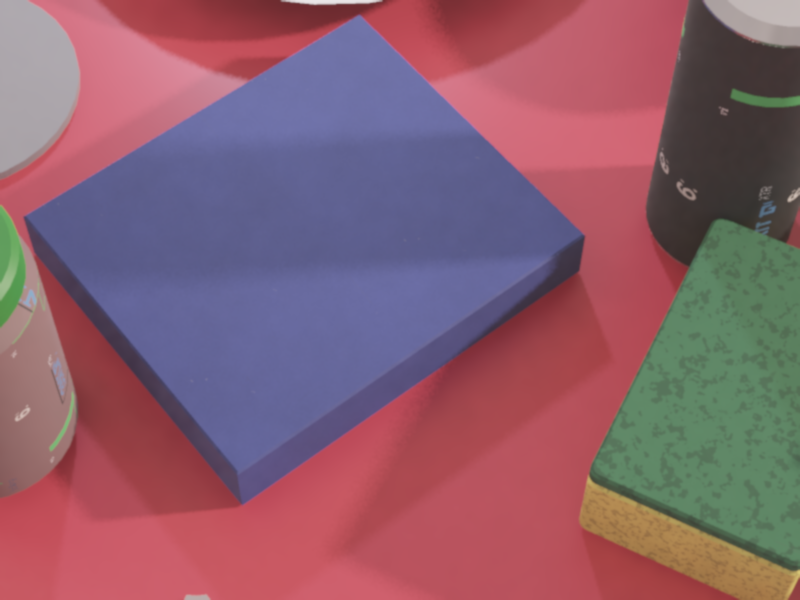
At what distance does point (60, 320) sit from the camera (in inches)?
24.70

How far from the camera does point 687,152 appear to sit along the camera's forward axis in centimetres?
58.9

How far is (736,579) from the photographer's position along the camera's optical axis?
561mm

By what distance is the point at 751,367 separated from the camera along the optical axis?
572mm

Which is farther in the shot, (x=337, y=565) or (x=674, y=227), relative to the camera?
(x=674, y=227)

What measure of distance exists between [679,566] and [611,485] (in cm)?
4.3

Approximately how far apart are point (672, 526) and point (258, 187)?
0.621ft

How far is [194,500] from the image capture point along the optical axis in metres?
0.591

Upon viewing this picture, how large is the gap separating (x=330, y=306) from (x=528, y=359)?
2.87 inches

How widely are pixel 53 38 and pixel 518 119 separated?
7.19 inches

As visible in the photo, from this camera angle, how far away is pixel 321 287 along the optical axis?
60.6 centimetres

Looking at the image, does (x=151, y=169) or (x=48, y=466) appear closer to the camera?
(x=48, y=466)

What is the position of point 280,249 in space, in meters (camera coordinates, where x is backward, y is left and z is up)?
(-0.615, 0.041, 0.017)

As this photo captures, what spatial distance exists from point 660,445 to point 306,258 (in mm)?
140

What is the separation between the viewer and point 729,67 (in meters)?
0.543

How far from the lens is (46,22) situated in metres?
0.694

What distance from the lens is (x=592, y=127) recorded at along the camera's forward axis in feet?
2.210

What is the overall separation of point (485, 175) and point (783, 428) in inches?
5.62

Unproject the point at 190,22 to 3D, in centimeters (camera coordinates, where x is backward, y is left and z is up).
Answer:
(-70.0, 8.2, 10.9)

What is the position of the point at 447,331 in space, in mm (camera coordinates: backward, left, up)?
(-599, -16, -11)
